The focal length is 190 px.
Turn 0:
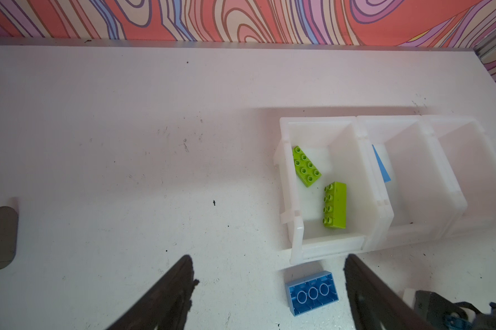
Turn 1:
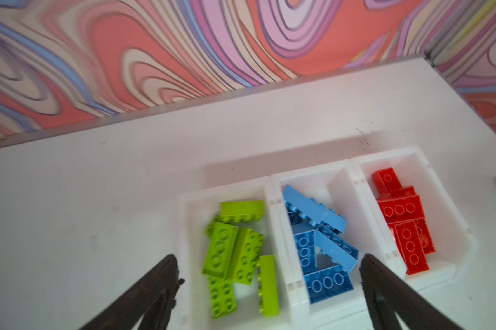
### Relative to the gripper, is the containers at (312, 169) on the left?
nope

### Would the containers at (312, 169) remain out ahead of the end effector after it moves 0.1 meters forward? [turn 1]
yep

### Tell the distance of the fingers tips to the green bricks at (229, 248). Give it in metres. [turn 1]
0.192 meters

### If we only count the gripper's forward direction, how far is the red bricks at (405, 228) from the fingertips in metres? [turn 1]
0.140 meters

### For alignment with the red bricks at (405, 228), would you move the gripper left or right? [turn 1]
right

